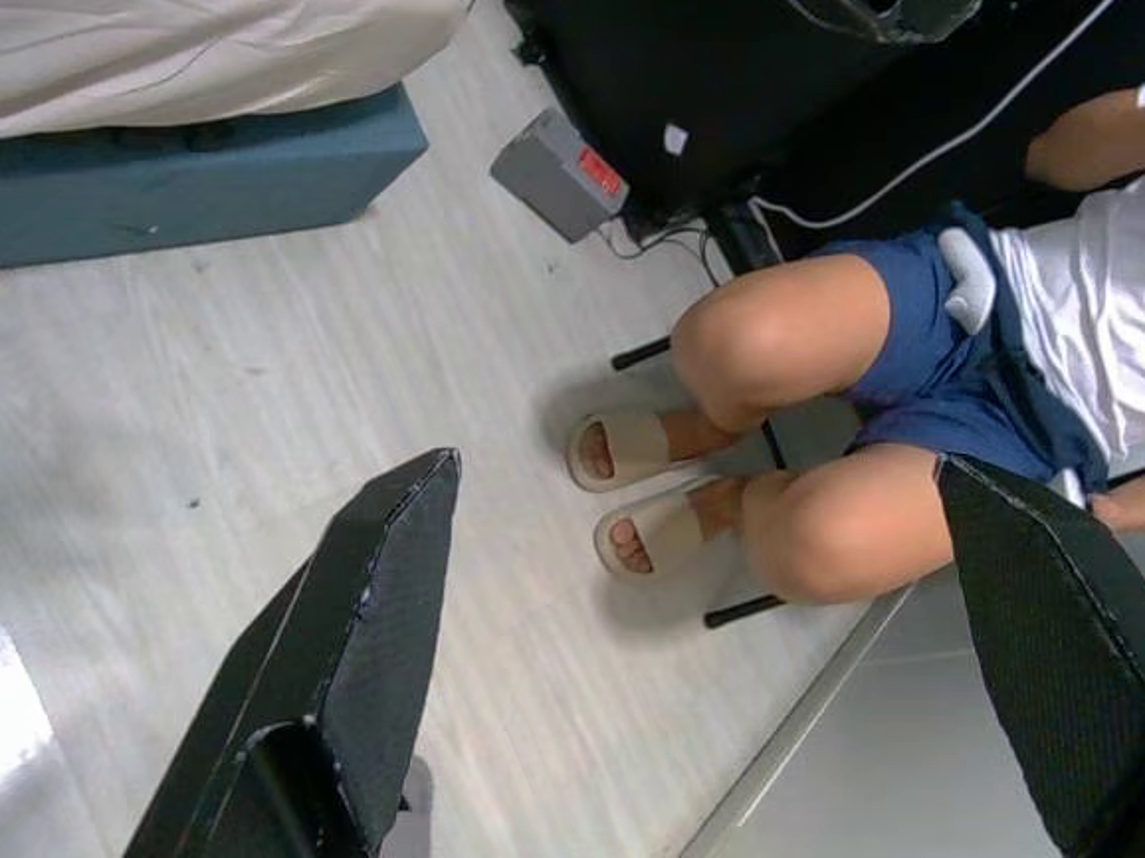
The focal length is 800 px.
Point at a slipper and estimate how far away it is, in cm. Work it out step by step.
Location: (636, 432)
Opposite edges: (569, 464), (662, 431)
Apparent span = √((662 − 569)² + (464 − 431)²) = 99 px
Real span ≈ 14.0 cm
Distance = focal length × real span ÷ apparent span = 800 × 14.0 ÷ 99 = 113.1 cm
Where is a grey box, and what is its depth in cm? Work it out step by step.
Location: (547, 165)
Opposite edges: (517, 136), (601, 220)
Apparent span = √((601 − 517)² + (220 − 136)²) = 119 px
Real span ≈ 16.8 cm
Distance = focal length × real span ÷ apparent span = 800 × 16.8 ÷ 119 = 112.9 cm
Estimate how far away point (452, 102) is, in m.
1.178
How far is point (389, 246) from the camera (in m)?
1.025
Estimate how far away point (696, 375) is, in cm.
80.9
